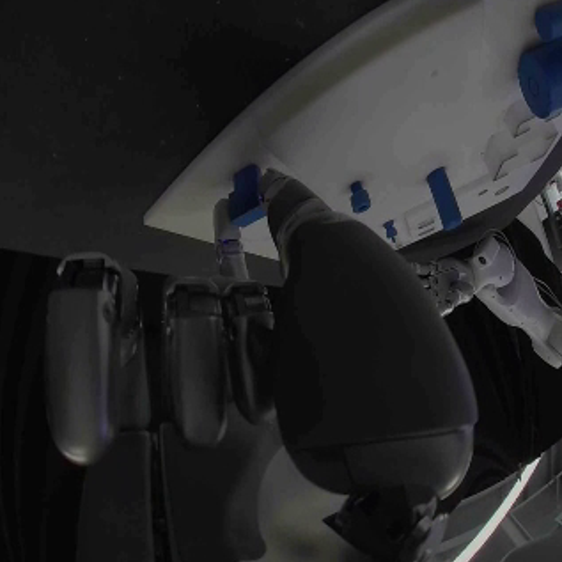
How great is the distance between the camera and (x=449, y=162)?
143 mm

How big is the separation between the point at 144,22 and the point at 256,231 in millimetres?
167

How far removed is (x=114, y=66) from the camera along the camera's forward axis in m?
0.067

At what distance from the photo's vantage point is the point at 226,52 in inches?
3.04

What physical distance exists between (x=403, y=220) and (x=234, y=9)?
0.276m

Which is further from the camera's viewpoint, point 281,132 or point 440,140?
point 440,140

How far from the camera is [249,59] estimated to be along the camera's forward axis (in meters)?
0.082

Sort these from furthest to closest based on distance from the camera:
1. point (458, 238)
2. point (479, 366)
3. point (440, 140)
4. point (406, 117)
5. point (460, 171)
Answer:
point (479, 366) > point (458, 238) > point (460, 171) > point (440, 140) > point (406, 117)

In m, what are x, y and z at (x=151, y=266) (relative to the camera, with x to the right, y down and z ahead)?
(-0.146, -0.011, 0.245)

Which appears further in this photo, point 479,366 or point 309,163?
point 479,366

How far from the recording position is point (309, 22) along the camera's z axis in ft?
0.234

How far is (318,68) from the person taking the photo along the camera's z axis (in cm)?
8.3

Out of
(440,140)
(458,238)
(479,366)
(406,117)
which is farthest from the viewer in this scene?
(479,366)

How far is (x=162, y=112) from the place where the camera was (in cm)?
9.4

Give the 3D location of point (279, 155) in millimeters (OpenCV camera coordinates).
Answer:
(-1, -50, 111)

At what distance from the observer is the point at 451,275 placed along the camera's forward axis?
0.409 meters

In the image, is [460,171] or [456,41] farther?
[460,171]

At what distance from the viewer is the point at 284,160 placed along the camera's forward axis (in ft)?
0.379

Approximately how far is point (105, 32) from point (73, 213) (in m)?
0.125

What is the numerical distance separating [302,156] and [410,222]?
0.710 feet

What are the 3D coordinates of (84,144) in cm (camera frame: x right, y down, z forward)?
(-10.6, -5.6, 9.2)

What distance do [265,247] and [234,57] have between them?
0.606ft

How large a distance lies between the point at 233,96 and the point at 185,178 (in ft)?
0.179
